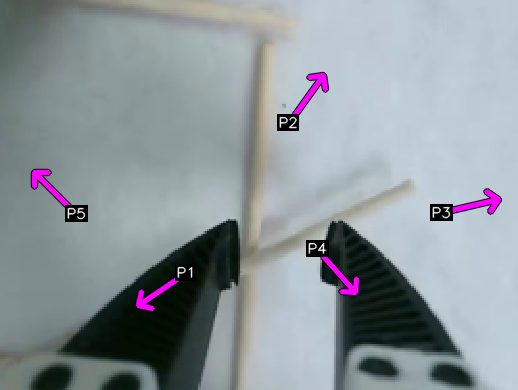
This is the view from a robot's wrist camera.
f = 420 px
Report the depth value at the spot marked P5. It's 0.150 metres away.
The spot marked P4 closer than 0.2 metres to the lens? yes
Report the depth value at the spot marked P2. Estimated at 0.133 metres.
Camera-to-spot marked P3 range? The depth is 0.148 metres.
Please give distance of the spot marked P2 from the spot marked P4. Straight line: 0.069 metres.
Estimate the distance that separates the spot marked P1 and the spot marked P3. Roughly 0.124 metres in a straight line.
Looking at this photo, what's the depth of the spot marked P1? Its depth is about 0.098 metres.
